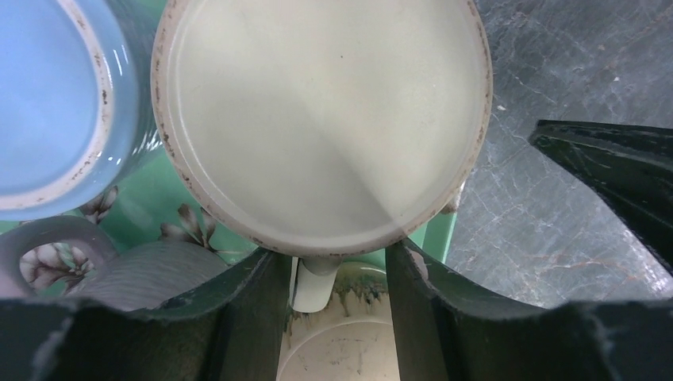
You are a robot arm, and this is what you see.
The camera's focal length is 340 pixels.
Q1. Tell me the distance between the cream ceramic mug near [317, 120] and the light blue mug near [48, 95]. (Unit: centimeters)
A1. About 9.5 cm.

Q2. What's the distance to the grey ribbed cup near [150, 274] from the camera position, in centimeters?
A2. About 17.3 cm.

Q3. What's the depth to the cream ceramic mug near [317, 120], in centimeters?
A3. About 10.1 cm.

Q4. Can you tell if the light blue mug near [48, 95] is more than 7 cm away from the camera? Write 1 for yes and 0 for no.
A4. 1

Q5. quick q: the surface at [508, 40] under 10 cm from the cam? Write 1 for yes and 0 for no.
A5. 0

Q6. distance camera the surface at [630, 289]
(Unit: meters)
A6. About 0.274 m.

